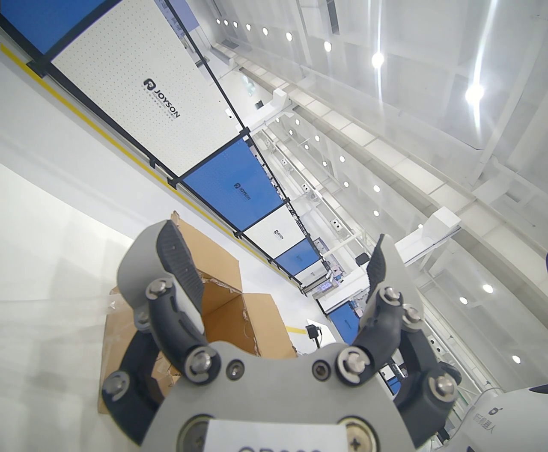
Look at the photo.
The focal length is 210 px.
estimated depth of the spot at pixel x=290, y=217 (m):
4.1
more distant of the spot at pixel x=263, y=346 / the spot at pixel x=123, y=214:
spot at pixel x=123, y=214
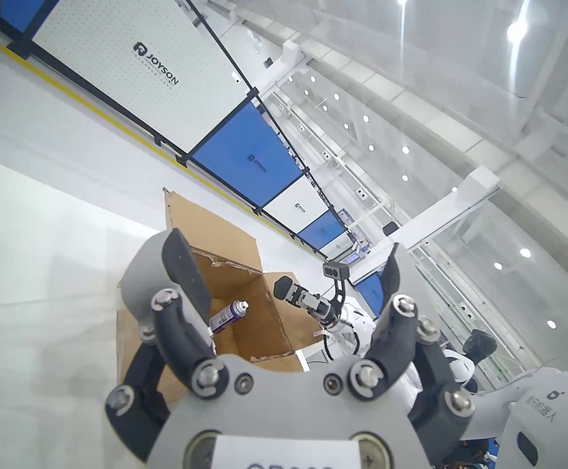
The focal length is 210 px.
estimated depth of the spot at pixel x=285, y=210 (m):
4.1
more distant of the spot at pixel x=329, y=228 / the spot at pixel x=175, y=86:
spot at pixel x=329, y=228
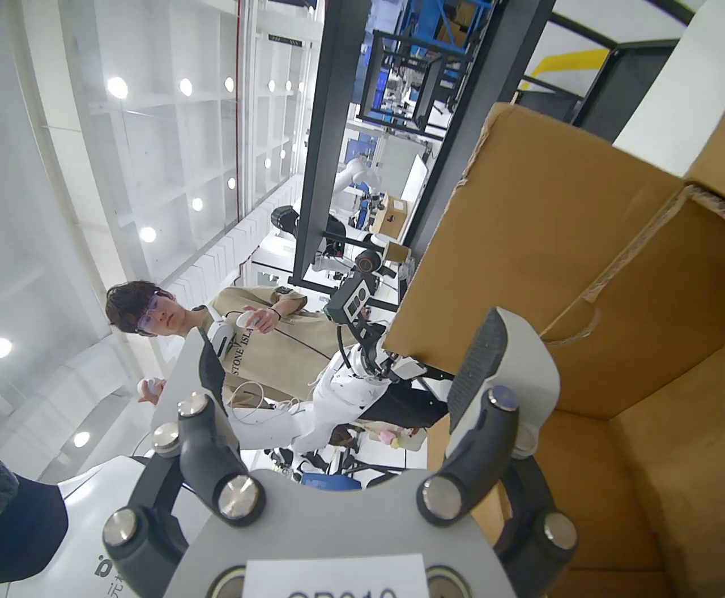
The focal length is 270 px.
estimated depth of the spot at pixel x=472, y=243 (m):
0.2
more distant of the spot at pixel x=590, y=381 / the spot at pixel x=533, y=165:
spot at pixel x=590, y=381
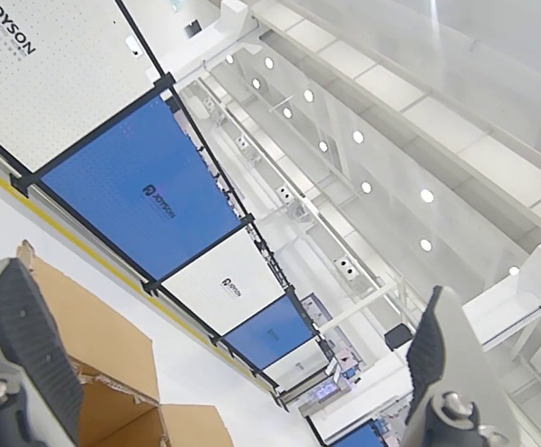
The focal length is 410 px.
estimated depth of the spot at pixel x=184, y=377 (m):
3.2
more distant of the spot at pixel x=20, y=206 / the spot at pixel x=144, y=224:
spot at pixel x=144, y=224
